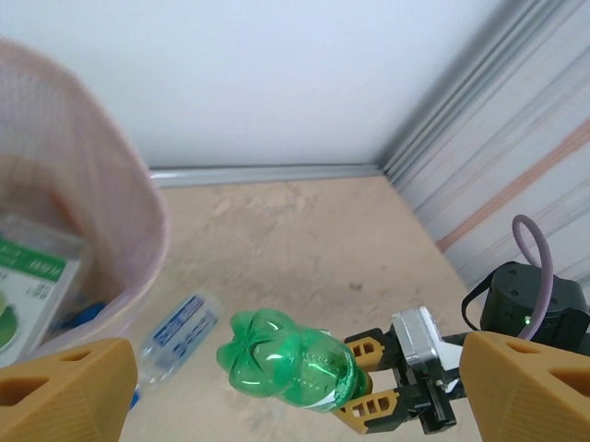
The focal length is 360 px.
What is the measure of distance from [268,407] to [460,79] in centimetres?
81.9

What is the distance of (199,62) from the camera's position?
22.57 inches

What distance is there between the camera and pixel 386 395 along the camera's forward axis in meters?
0.311

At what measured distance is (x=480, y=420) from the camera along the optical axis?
86mm

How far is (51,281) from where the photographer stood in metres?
0.247

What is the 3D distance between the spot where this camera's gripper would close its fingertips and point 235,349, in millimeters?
172

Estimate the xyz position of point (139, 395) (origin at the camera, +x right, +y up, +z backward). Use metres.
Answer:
(-0.171, -0.200, -0.402)

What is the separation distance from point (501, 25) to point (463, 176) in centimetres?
33.7

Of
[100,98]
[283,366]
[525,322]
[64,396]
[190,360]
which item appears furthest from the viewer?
[100,98]

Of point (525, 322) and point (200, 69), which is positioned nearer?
point (525, 322)

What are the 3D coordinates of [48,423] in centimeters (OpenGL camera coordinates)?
(-4.4, -3.7, -6.4)

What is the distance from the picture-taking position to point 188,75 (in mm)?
585

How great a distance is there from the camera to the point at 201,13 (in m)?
0.513

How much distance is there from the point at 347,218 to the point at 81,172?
1.916 feet

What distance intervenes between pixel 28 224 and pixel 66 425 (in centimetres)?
24.0

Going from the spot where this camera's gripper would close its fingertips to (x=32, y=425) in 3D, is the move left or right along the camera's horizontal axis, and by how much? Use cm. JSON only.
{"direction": "left", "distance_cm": 4.4}

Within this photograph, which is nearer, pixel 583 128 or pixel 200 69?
pixel 200 69

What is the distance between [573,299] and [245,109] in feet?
1.932

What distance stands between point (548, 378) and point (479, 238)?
2.952ft

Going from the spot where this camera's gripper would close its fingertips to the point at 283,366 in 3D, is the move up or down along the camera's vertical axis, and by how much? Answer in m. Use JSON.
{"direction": "down", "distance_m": 0.066}

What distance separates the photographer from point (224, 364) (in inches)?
10.09

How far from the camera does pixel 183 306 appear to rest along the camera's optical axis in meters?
0.446

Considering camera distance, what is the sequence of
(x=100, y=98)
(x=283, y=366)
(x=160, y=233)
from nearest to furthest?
(x=160, y=233) < (x=283, y=366) < (x=100, y=98)

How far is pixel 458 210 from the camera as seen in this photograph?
90.3 centimetres

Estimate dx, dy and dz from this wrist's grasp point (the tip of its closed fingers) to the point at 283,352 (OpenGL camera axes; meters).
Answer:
(-0.006, -0.056, -0.150)

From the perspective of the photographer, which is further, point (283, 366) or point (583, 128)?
point (583, 128)

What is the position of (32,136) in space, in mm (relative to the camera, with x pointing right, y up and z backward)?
(-217, 69, -299)
